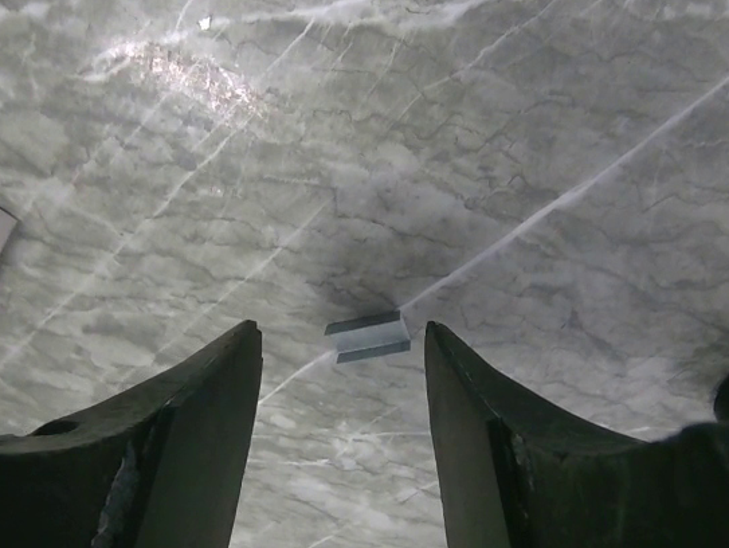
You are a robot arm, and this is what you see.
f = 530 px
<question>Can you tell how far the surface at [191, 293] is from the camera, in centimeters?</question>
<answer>17.7</answer>
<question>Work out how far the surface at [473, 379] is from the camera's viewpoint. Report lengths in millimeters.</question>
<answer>99</answer>
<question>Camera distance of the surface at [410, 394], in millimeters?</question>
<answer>191</answer>
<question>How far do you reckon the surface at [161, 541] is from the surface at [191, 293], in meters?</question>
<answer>0.108</answer>
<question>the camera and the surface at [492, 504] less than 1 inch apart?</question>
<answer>no</answer>
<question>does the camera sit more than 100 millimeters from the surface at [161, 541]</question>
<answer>no</answer>
